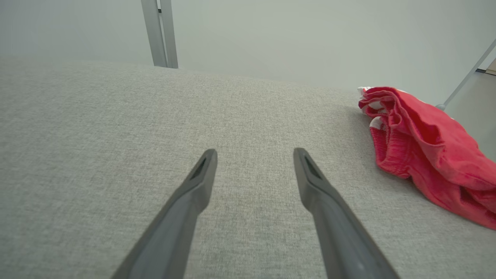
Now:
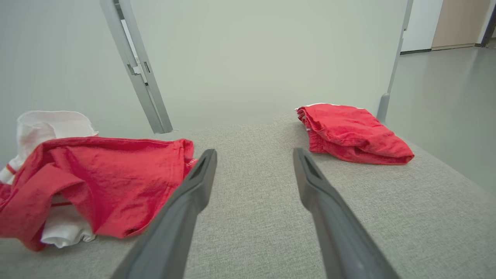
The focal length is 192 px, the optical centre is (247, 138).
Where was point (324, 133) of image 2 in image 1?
[438, 151]
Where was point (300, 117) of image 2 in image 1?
[364, 104]
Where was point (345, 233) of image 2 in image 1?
on the gripper
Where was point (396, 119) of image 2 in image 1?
hidden
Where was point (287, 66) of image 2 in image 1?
[345, 29]
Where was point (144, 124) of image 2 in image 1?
[146, 55]
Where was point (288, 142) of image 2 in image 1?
[340, 137]
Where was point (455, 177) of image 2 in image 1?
out of view
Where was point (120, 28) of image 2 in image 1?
out of view
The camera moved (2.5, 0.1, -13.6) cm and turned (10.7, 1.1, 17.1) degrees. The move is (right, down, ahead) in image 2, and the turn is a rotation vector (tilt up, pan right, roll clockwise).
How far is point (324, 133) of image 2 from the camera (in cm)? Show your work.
Same point in image 1: (438, 151)
Lens distortion: too large to triangulate
Depth ≈ 26.8 cm
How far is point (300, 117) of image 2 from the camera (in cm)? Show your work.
Same point in image 1: (364, 104)
Lens distortion: small
With the camera's turn undone = (364, 104) rotated by (-10.7, -1.1, -17.1) degrees = (346, 109)
Parallax in x = 346 − 300 = 46 px
Pixels from centre = 346 − 247 = 99 px
Depth = (focal length × move right − pixels from centre × move ahead) ÷ parallax = (192 × 2.5 − 99 × (-13.6)) ÷ 46 = (480 − (-1346.4)) ÷ 46 = 1826.4 ÷ 46 = 39.7 cm
